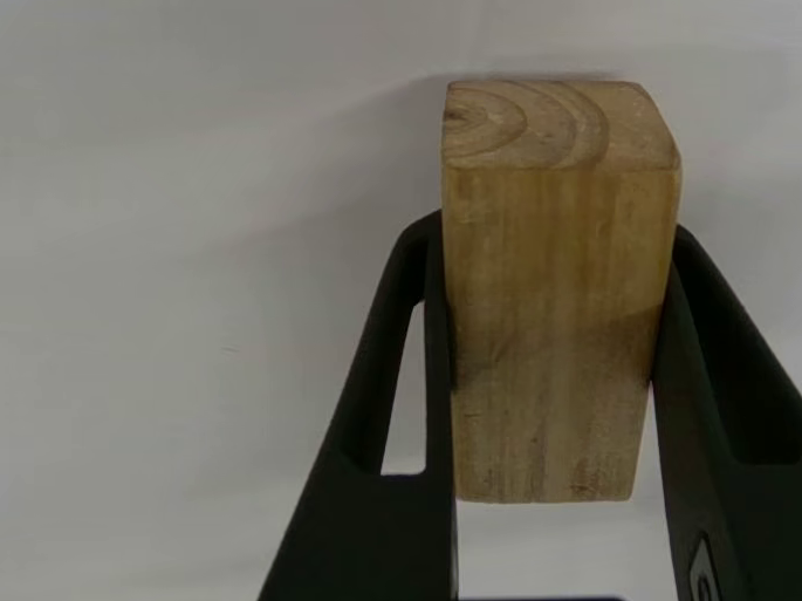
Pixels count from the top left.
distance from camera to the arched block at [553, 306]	11 cm
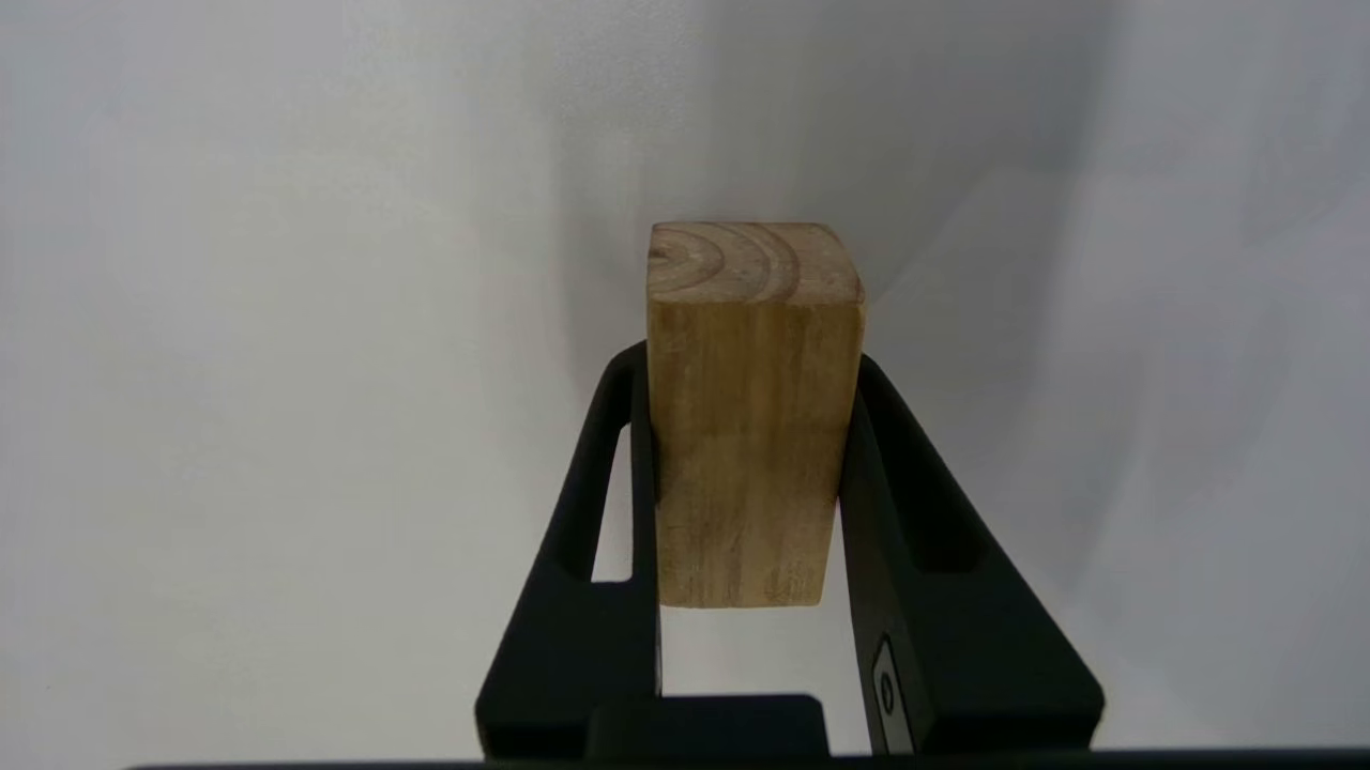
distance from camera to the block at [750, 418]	10 cm
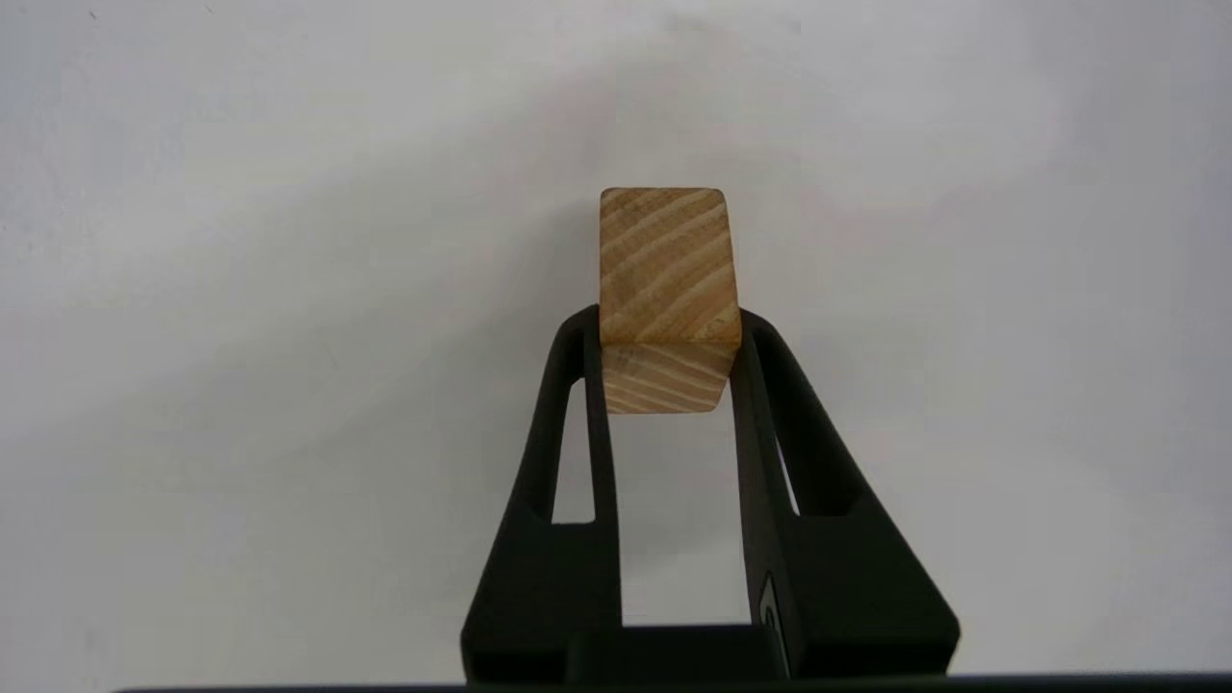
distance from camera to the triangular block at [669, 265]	12 cm
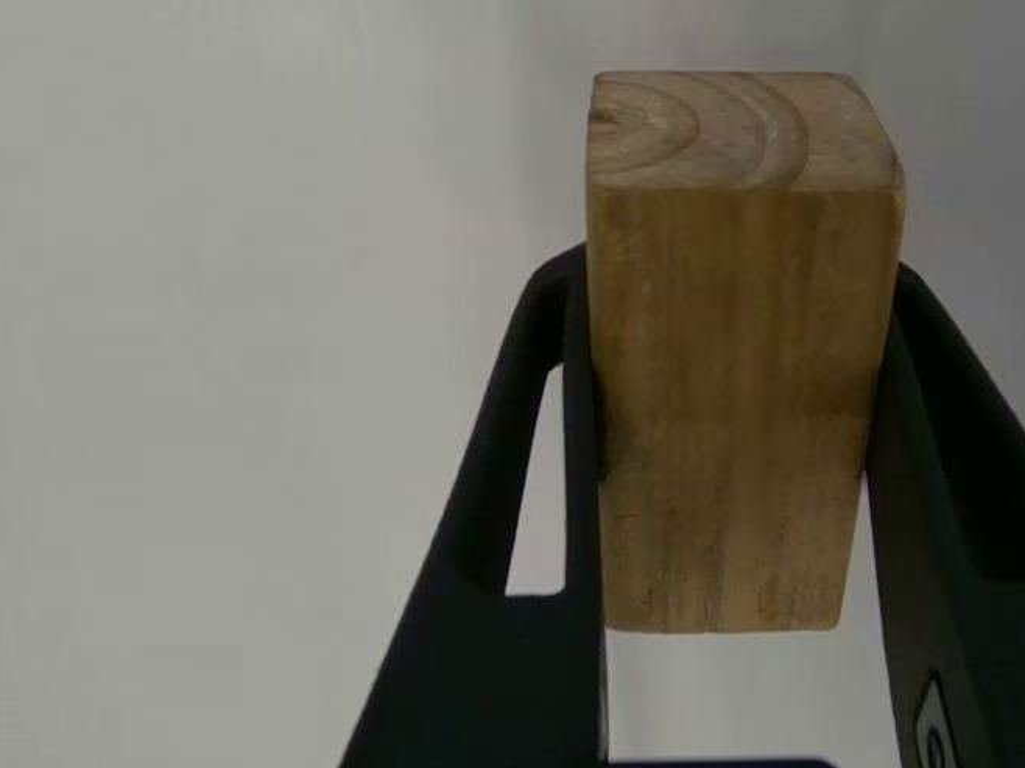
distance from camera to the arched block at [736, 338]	10 cm
